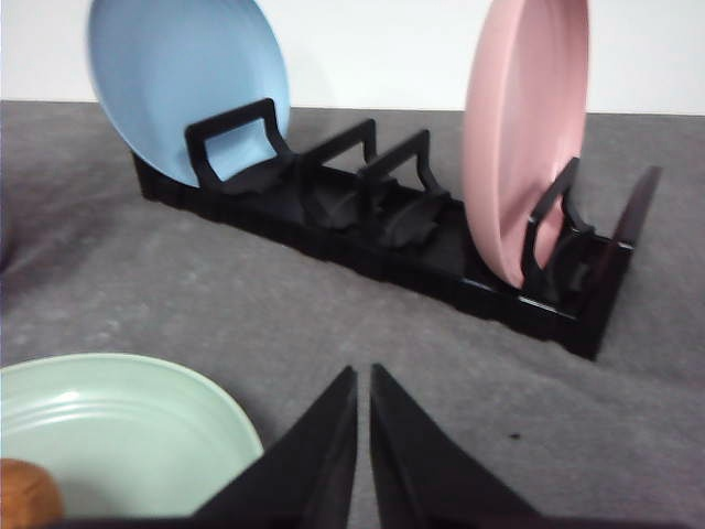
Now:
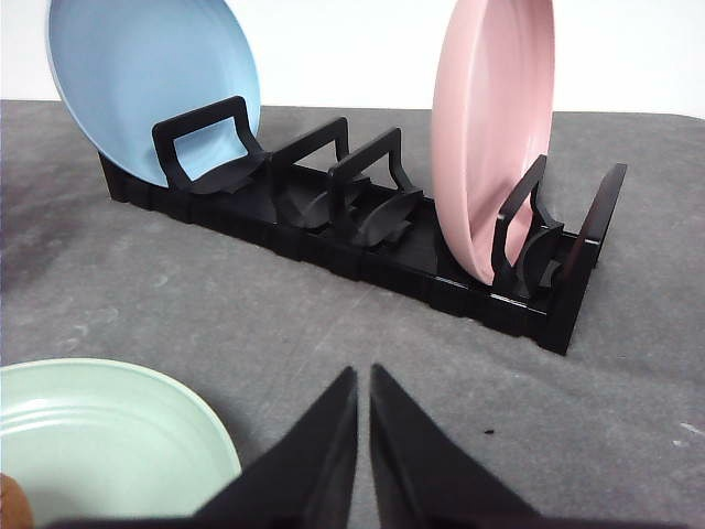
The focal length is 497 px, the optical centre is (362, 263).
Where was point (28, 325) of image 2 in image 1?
[62, 319]
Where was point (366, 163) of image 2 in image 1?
[393, 165]
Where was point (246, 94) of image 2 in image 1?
[275, 95]
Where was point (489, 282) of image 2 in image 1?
[518, 285]
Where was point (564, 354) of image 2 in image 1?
[593, 359]
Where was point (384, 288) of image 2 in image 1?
[410, 289]
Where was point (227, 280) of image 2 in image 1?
[254, 279]
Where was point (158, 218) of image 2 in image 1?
[188, 217]
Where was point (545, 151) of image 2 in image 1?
[578, 153]
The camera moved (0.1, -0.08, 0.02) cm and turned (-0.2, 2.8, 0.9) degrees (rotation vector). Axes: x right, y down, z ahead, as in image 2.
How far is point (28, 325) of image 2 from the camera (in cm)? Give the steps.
Same point in image 1: (62, 319)
Lens distortion: small
Corrected for the turn = (62, 319) rotated by (0.2, -2.8, -0.9) degrees = (29, 324)
Parallax in x = 29 - 28 = 1 px, too small to triangulate
Depth by eye ≈ 31.0 cm
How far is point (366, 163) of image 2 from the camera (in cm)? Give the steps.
Same point in image 1: (393, 165)
Lens distortion: small
Corrected for the turn = (393, 165) rotated by (0.2, -2.8, -0.9) degrees = (367, 163)
Parallax in x = 367 - 366 = 1 px, too small to triangulate
Depth by eye ≈ 36.9 cm
